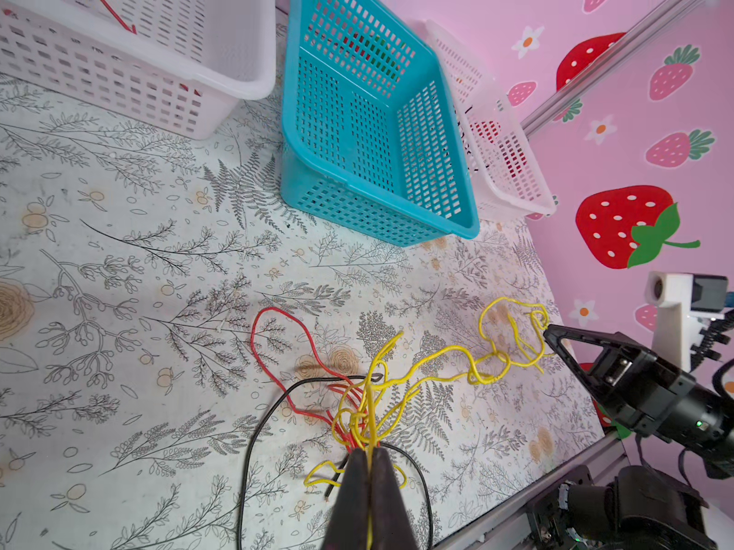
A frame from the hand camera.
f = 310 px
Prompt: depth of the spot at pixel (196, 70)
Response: 22.8 cm

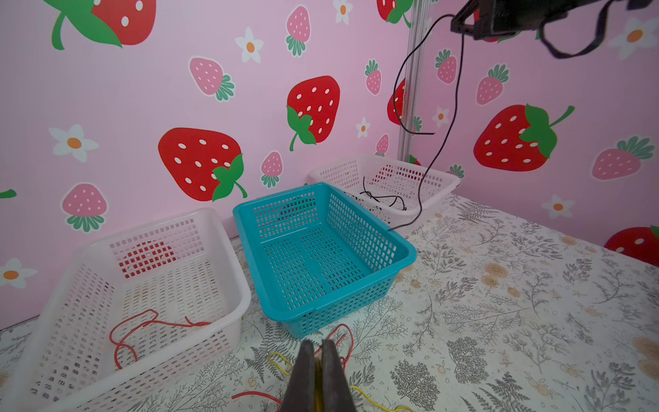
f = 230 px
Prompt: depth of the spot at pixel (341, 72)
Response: 70.1 cm

